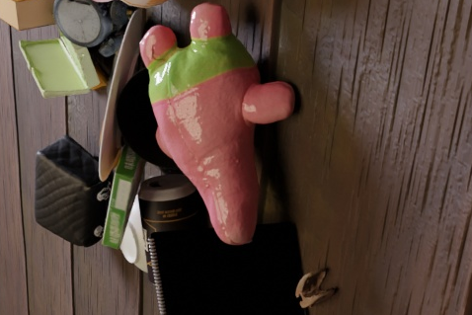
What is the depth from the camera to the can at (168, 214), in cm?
109.8
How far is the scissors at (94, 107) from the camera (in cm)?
129.0
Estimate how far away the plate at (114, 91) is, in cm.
108.2
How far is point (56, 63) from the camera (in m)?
1.249
